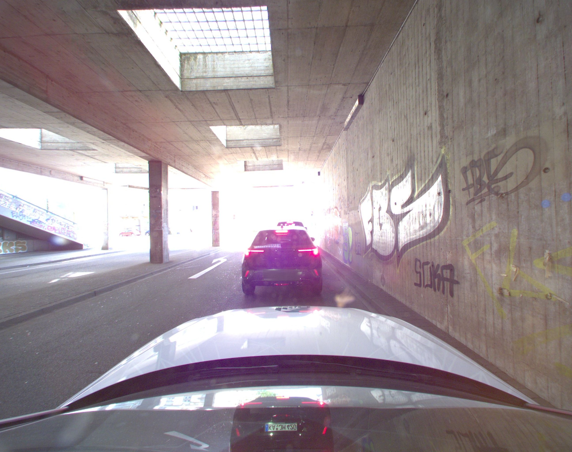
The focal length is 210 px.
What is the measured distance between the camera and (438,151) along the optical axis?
2.92 m

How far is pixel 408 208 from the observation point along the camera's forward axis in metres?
3.66

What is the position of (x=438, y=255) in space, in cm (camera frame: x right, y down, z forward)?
(204, 42, 295)

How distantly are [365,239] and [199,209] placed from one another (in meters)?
47.8

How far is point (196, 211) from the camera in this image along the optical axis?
48.1 metres

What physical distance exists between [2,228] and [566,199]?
862 inches

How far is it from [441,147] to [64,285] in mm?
8403

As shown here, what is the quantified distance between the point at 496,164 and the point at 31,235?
72.0ft

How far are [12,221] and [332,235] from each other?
57.8 ft

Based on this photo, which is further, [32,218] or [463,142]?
[32,218]

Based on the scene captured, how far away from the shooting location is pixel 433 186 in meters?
3.01

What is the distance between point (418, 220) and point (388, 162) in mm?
1492

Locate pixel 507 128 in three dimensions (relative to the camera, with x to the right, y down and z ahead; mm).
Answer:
(2038, -886, 2004)

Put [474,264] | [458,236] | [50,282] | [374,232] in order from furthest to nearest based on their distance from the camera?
1. [50,282]
2. [374,232]
3. [458,236]
4. [474,264]

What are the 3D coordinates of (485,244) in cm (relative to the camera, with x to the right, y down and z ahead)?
(205, 21, 225)

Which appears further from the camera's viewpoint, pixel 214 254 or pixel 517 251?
pixel 214 254

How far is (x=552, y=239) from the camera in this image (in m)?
1.68

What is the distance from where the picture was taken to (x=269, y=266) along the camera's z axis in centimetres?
439

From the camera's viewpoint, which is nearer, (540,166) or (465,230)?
(540,166)

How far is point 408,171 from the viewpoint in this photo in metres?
3.63

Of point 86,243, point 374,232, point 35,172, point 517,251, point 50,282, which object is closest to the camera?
point 517,251

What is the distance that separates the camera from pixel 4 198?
11.2 metres

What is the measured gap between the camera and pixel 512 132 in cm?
195
